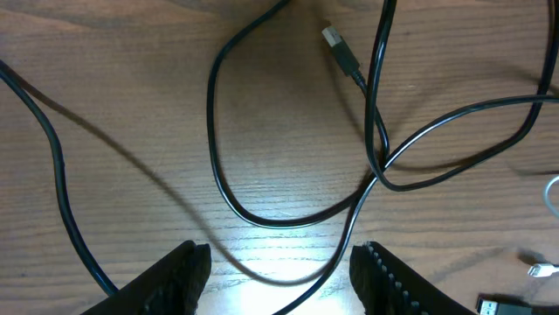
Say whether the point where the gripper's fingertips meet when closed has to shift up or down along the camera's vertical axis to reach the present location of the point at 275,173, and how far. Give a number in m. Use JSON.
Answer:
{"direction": "up", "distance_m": 0.023}

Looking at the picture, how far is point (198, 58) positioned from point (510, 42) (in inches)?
8.59

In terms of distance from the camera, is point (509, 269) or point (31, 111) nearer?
point (31, 111)

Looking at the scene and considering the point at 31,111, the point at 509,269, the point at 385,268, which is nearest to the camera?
the point at 385,268

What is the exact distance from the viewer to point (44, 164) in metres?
0.19

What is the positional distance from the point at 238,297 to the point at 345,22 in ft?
0.68

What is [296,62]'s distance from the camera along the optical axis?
190 mm

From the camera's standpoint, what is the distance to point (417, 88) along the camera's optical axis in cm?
19.8

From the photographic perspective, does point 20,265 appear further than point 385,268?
Yes

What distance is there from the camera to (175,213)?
196 mm

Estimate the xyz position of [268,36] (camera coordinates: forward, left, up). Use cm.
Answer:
(18.7, 0.9, 8.0)

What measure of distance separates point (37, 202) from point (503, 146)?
32.9cm

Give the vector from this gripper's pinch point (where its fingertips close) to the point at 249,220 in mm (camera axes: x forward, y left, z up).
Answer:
(102, 21, -10)

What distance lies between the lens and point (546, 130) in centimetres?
20.9

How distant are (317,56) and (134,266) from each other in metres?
0.19

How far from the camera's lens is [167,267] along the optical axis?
0.07m

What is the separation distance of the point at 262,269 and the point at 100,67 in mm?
174

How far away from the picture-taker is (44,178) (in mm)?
187

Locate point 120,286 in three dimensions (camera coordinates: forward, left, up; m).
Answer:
(0.199, 0.114, -0.091)

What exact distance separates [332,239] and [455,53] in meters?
0.16

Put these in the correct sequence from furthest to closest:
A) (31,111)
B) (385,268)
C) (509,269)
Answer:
(509,269) → (31,111) → (385,268)

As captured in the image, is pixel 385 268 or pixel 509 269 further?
pixel 509 269

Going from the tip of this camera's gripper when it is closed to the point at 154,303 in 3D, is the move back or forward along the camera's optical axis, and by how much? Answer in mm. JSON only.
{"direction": "back", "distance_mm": 35}

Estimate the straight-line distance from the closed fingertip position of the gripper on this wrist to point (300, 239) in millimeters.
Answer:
113

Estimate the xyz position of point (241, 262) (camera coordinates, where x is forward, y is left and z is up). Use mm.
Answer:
(203, 29, -74)

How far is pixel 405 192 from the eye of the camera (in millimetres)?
207

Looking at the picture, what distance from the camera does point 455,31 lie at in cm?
19.6
